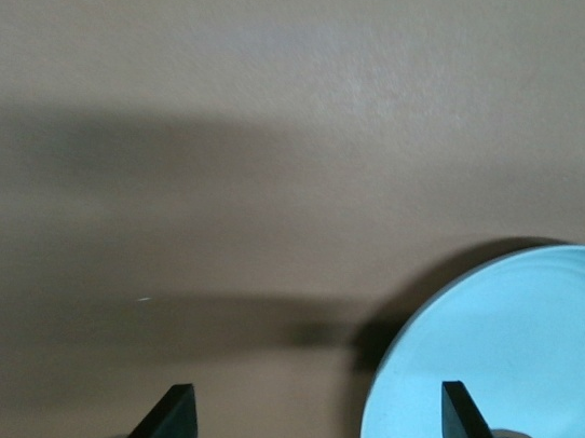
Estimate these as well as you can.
Q: How far would my fingertips travel in a straight line to get to the blue plate located at (540, 364)? Give it in cm. Write numbers in words.
A: fourteen centimetres
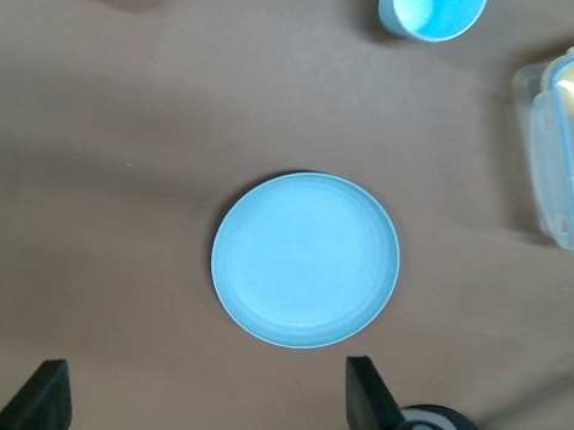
Q: How far would my fingertips travel in a straight line to get to the blue plate located at (305, 260)? Give it in cm. Write numbers in words.
A: thirty-six centimetres
